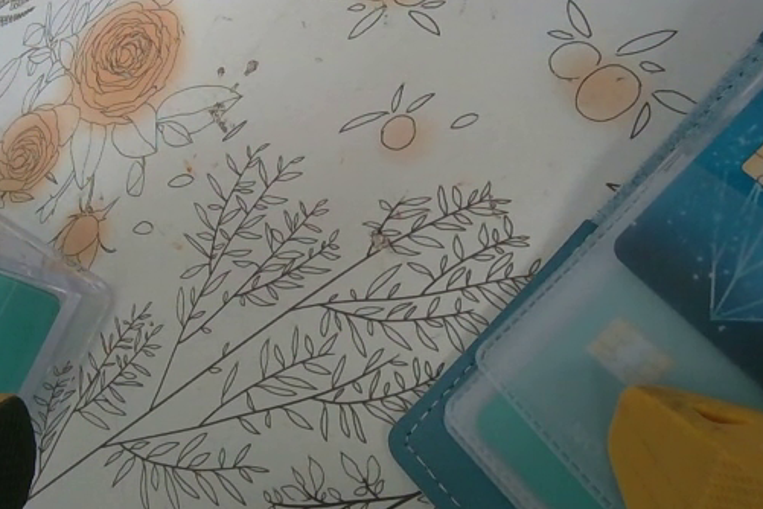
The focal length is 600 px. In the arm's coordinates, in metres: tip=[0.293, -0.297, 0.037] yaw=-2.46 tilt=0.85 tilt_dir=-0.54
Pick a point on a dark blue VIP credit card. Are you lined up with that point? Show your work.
Dark blue VIP credit card: pixel (715, 244)
Spot straight below the gripper: (374, 419)
Gap right in the picture ≈ 0.063 m
Gap up in the picture ≈ 0.026 m
Picture right, in the arm's axes = (cos(yaw), sin(yaw)) = (cos(-2.46), sin(-2.46)) = (-0.777, -0.630)
Picture up, in the arm's axes = (-sin(yaw), cos(yaw)) = (0.630, -0.777)
Move = gap right · picture right + gap up · picture up = 0.063 · (-0.777, -0.630) + 0.026 · (0.630, -0.777) = (-0.033, -0.060) m
New position = tip + move = (0.293, -0.297) + (-0.033, -0.060) = (0.260, -0.357) m
Length of the move = √((-0.033)² + (-0.060)²) = 0.068 m
Lined up (within 0.02 m)? 0.068 ≥ 0.02, so no
